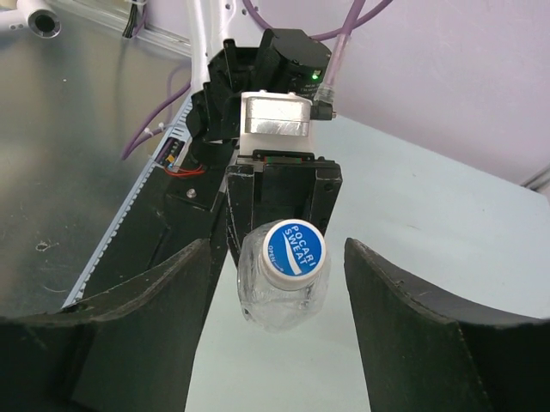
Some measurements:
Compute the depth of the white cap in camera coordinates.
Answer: 15.6 cm.
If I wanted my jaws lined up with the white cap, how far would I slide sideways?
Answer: 0.8 cm to the right.
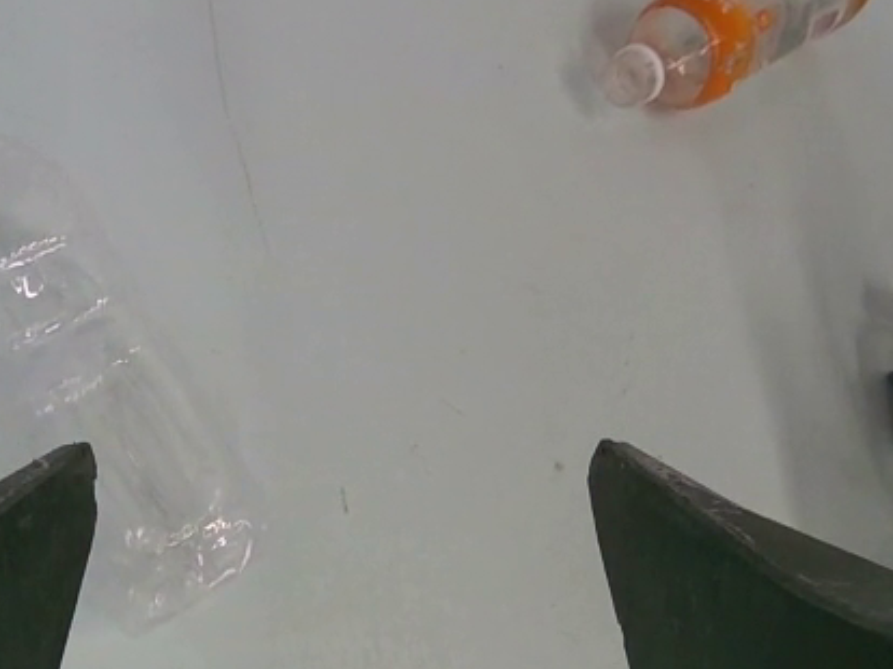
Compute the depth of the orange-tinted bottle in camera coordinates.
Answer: 43.4 cm.
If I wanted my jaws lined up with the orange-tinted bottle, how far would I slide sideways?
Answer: 19.2 cm to the right.
